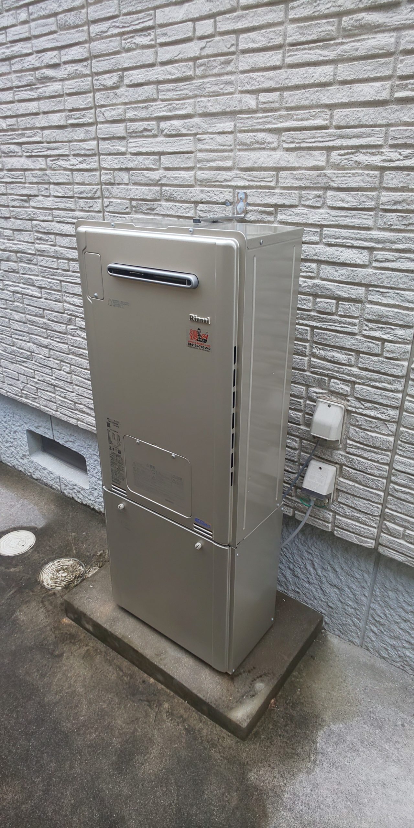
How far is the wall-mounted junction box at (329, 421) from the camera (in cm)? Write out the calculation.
Opposite edges: (332, 401), (323, 439)
True size ≈ 10.7 cm
Size in pixels = √((332 − 323)² + (439 − 401)²) = 39 px
Focal length ≈ 430 px
Distance from the camera = focal length × true size / size in pixels = 430 × 10.7 / 39 = 118.0 cm
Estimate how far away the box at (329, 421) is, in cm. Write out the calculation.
Opposite edges: (333, 401), (323, 439)
True size ≈ 10.7 cm
Size in pixels = √((333 − 323)² + (439 − 401)²) = 39 px
Distance from the camera = focal length × true size / size in pixels = 430 × 10.7 / 39 = 118.0 cm
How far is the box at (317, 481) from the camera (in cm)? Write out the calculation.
Opposite edges: (321, 461), (314, 498)
True size ≈ 11.0 cm
Size in pixels = √((321 − 314)² + (498 − 461)²) = 38 px
Distance from the camera = focal length × true size / size in pixels = 430 × 11.0 / 38 = 124.5 cm
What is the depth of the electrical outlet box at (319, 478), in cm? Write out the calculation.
Opposite edges: (322, 461), (314, 498)
True size ≈ 11.0 cm
Size in pixels = √((322 − 314)² + (498 − 461)²) = 38 px
Distance from the camera = focal length × true size / size in pixels = 430 × 11.0 / 38 = 124.5 cm
